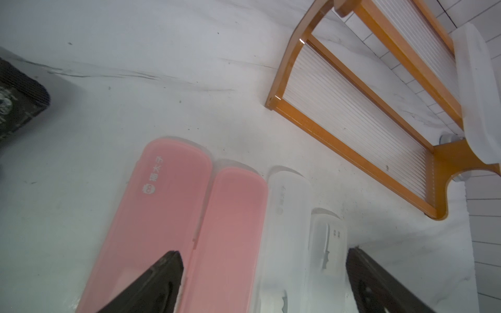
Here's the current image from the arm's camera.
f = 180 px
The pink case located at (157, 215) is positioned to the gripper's left.
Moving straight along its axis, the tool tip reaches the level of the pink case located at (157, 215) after 73 millimetres.
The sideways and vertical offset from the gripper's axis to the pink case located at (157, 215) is 104 millimetres left and 44 millimetres down.
